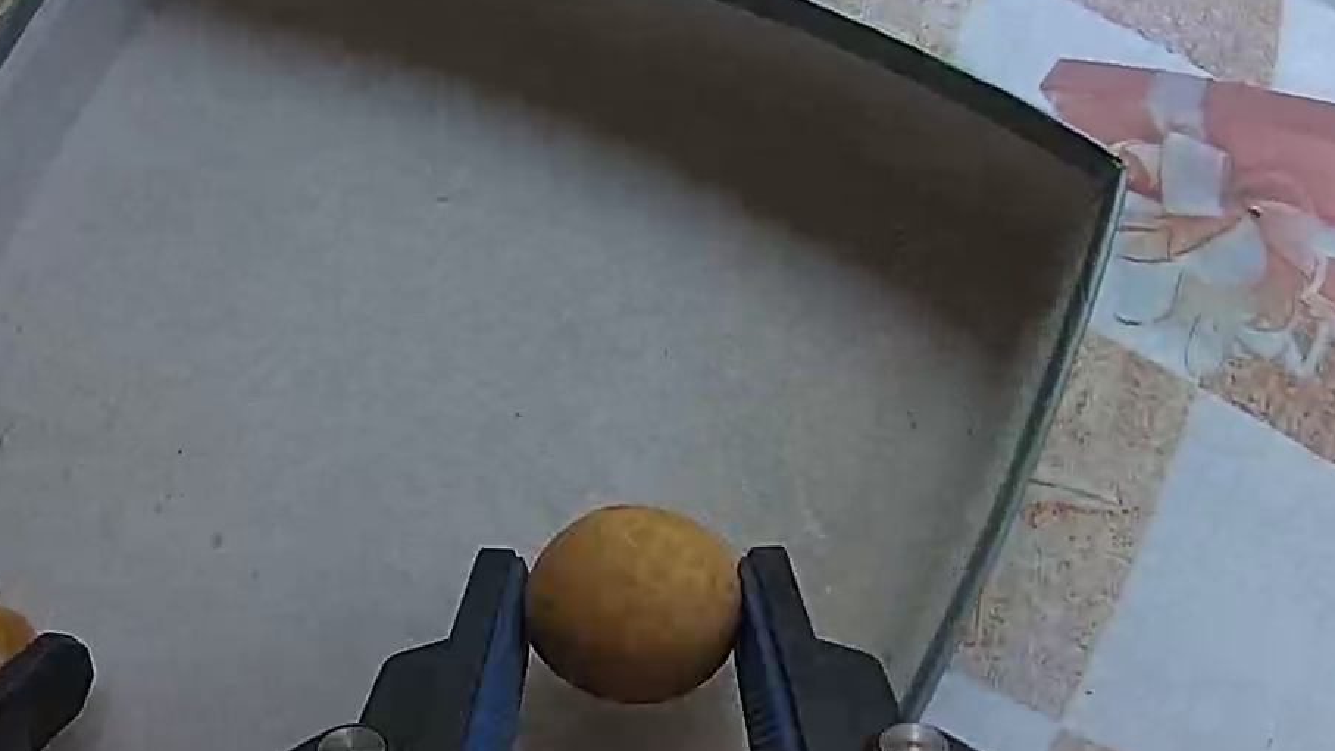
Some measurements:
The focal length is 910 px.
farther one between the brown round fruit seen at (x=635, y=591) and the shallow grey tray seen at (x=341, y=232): the shallow grey tray
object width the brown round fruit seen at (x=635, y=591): 2.7 cm
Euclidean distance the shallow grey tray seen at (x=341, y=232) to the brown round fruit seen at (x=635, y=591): 9.3 cm
